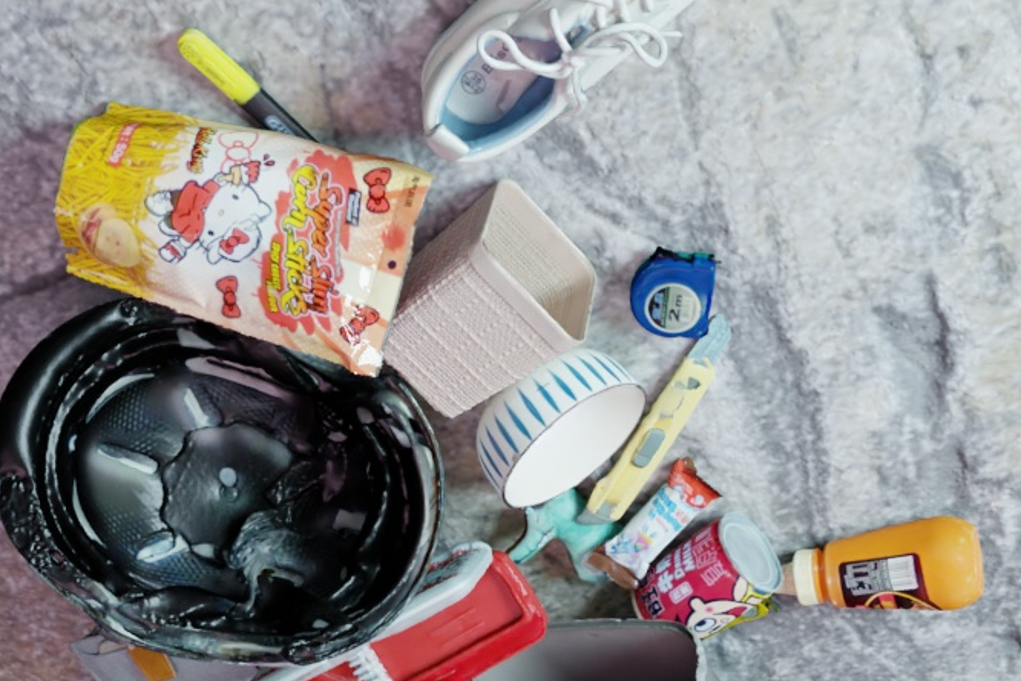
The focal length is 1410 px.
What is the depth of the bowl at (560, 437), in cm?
91.5
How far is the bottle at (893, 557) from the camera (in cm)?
100.2
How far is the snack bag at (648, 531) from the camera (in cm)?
99.6
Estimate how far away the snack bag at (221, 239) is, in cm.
83.2
